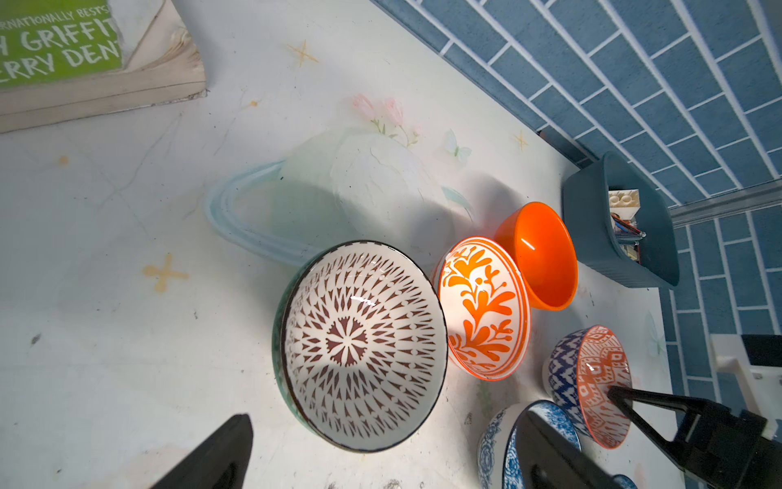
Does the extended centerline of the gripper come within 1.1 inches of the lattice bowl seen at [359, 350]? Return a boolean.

false

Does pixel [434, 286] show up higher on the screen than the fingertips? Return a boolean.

true

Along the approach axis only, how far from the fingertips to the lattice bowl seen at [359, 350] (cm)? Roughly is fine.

9

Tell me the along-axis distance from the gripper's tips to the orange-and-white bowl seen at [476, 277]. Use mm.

177

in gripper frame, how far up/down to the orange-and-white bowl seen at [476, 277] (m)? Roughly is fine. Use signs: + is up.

-0.05

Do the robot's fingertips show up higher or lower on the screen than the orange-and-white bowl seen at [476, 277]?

lower

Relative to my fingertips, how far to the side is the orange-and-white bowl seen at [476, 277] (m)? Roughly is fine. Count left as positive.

-0.10

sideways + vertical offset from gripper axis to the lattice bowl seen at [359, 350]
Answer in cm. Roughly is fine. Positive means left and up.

[2, -6]

